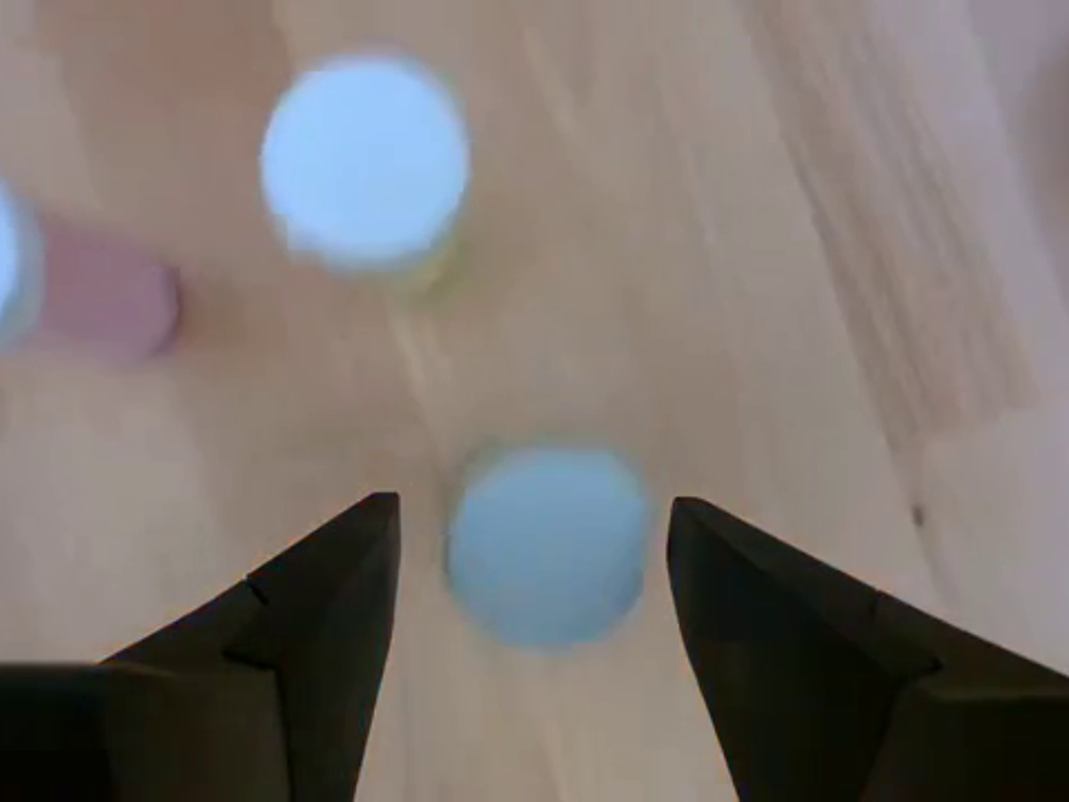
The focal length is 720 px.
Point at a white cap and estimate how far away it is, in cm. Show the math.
Pixel: (368, 141)
Opposite edges: (365, 54), (365, 270)
Size in pixels = 270 - 54 = 216 px
Actual size ≈ 2.8 cm
Distance = focal length · actual size / size in pixels = 720 · 2.8 / 216 = 9.3 cm
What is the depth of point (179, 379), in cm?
15.3
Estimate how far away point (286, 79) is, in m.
0.15
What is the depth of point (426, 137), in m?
0.09
